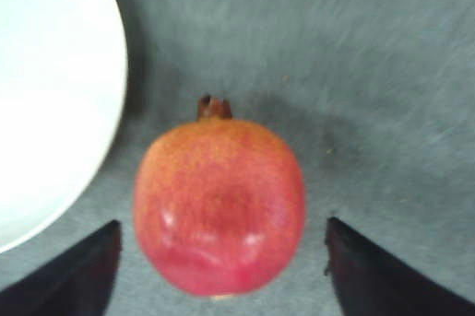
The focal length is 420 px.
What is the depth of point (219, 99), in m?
0.229
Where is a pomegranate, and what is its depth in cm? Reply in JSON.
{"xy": [219, 192], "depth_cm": 15.4}
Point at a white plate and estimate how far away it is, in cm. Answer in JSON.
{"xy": [26, 63], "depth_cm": 24.2}
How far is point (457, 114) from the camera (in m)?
0.214
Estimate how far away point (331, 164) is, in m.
0.220
